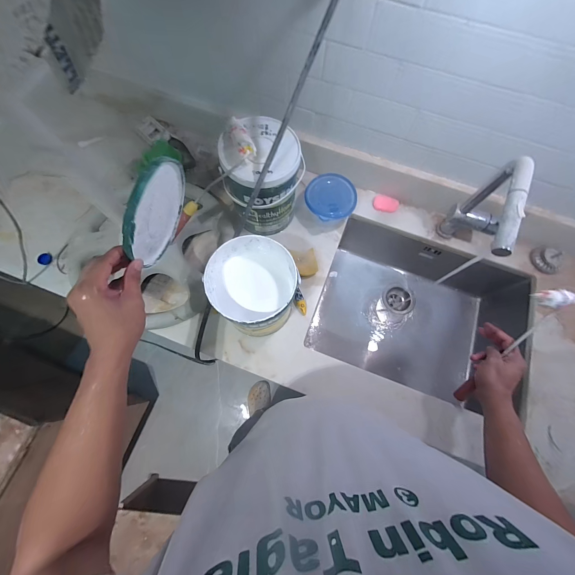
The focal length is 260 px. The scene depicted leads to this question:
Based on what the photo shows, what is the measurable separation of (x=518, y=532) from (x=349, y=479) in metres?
0.138

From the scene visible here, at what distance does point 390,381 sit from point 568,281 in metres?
0.588

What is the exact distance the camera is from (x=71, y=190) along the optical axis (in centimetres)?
75.4

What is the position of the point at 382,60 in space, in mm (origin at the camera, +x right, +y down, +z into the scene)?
(185, -441, 514)

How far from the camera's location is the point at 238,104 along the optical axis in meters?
0.702

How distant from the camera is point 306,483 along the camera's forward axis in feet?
0.895

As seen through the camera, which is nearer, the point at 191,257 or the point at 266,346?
the point at 266,346

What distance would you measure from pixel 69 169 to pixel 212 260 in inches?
24.84

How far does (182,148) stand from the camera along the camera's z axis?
2.625ft

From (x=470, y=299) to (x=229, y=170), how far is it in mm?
874

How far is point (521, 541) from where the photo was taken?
0.207m

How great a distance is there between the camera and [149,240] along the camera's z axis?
0.407 meters

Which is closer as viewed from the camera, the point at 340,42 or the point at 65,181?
the point at 340,42

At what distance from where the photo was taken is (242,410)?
1.320 m

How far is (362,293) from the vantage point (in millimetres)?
903

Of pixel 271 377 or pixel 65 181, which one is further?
pixel 65 181

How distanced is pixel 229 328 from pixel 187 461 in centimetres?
101.8

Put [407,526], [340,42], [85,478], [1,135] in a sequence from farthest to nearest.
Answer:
[1,135]
[340,42]
[85,478]
[407,526]

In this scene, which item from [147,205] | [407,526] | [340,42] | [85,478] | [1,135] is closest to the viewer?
[407,526]

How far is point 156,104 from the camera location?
85.5 centimetres

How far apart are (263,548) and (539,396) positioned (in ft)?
2.390

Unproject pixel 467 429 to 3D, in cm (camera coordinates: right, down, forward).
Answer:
(40.7, 32.0, 59.5)

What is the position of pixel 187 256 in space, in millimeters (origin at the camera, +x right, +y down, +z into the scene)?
(-264, -81, 699)
